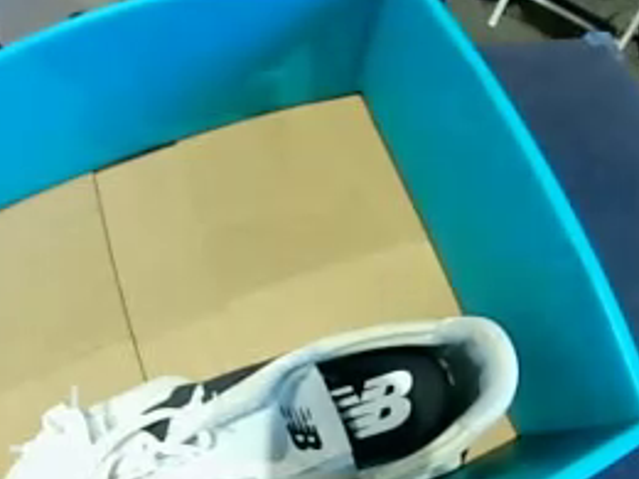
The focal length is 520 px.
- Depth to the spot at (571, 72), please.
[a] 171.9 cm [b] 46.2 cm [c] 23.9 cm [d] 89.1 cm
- b
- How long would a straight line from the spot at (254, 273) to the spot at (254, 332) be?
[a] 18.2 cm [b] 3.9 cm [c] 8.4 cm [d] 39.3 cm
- b
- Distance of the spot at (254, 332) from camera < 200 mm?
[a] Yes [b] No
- b
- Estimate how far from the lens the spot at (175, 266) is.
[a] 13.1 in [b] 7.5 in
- a
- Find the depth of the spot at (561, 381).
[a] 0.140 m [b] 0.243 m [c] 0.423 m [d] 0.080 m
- b
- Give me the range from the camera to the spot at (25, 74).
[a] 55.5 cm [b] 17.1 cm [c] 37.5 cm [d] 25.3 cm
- d
